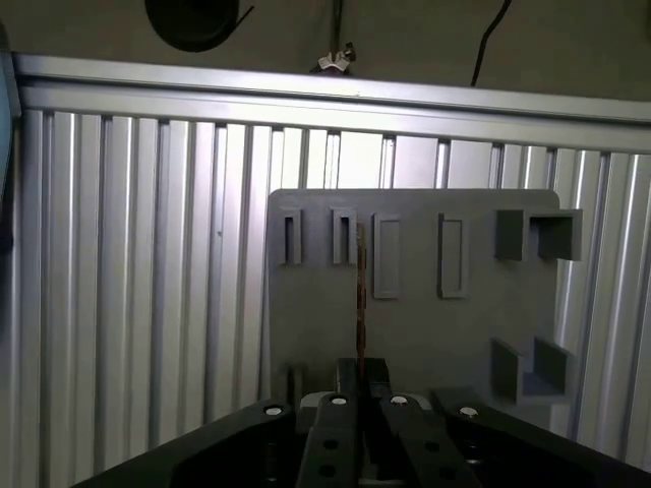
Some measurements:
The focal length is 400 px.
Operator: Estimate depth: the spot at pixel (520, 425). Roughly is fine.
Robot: Approx. 0.10 m.
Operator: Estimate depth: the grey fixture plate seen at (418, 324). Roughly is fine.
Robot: Approx. 0.29 m.
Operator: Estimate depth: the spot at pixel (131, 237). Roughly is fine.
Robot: Approx. 0.28 m.
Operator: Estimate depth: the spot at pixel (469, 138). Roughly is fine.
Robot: Approx. 0.28 m.
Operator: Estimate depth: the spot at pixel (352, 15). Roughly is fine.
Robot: Approx. 1.03 m.
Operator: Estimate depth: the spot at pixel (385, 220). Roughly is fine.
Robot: Approx. 0.27 m.
